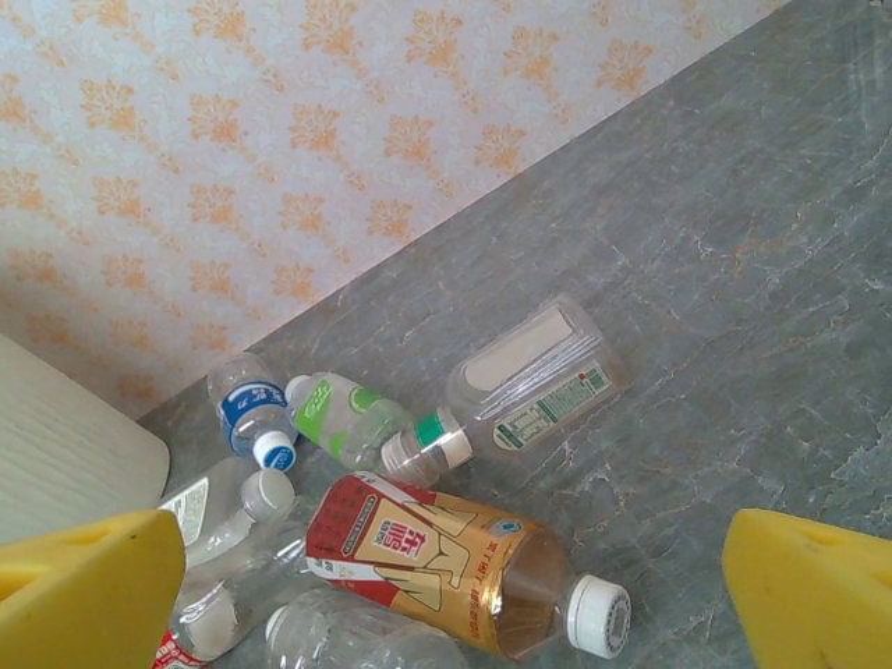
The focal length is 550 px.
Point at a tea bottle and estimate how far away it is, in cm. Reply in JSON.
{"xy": [446, 558], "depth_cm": 26.3}
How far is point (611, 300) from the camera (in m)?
0.398
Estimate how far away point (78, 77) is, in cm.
48.9
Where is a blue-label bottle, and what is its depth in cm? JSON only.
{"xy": [251, 403], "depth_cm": 47.5}
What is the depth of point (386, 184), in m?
0.584
